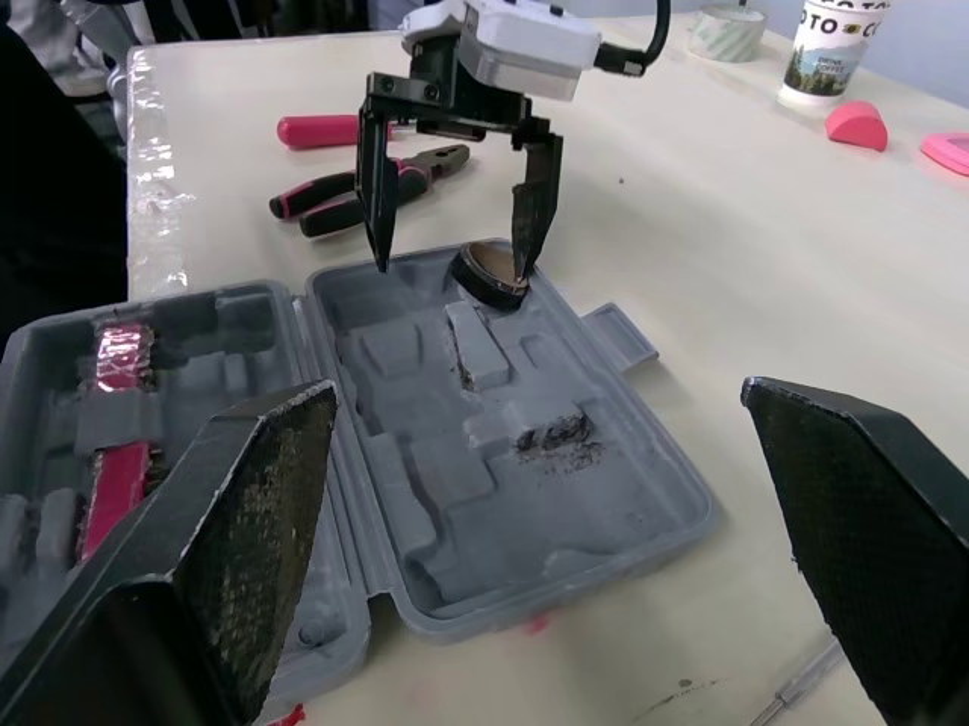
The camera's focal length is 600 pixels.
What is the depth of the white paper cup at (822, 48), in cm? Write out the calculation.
Physical size ≈ 5.7 cm
Endpoints: (795, 40), (860, 59)
Size in pixels = √((860 − 795)² + (59 − 40)²) = 68 px
Depth = focal length × physical size / size in pixels = 600 × 5.7 / 68 = 50.3 cm
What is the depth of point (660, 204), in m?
0.40
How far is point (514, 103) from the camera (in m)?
0.27
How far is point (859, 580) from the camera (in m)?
0.07
